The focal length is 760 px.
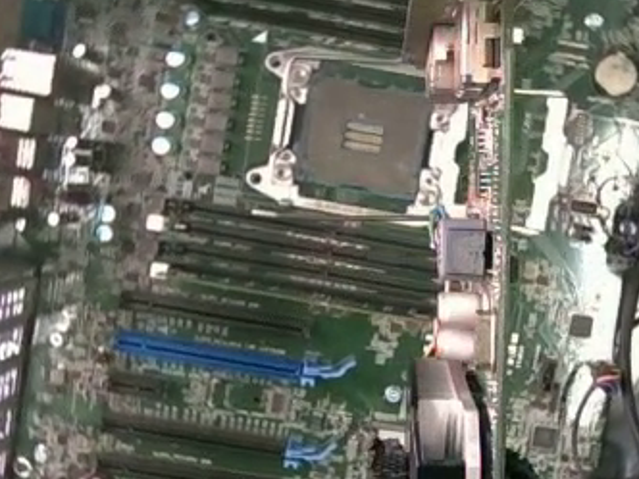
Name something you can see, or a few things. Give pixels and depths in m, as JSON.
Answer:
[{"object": "square CPU socket", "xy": [355, 131], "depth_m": 0.363}, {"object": "gpu", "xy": [449, 451], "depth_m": 0.120}, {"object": "green motherboard", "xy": [568, 335], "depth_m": 0.363}]

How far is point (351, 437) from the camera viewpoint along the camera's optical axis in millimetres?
374

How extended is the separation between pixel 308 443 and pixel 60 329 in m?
0.13

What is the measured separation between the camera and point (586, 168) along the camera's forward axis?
0.35 metres

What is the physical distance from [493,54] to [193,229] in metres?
0.26

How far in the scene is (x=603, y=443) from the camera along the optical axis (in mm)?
366

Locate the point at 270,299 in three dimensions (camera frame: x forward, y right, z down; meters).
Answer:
(0.372, -0.023, 0.029)

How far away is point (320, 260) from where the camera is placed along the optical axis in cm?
36.9

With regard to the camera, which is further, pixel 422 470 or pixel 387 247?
pixel 387 247

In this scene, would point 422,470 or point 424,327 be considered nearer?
point 422,470

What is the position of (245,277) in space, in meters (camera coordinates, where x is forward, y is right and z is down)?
(0.372, -0.035, 0.019)

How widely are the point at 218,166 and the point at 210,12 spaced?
0.238ft

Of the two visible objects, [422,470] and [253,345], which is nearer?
[422,470]

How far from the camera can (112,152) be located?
37.5 centimetres

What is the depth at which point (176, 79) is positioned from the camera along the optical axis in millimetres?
370

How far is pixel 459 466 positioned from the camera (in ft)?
0.38

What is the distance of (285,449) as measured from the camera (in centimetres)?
37.2

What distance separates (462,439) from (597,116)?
27.3cm
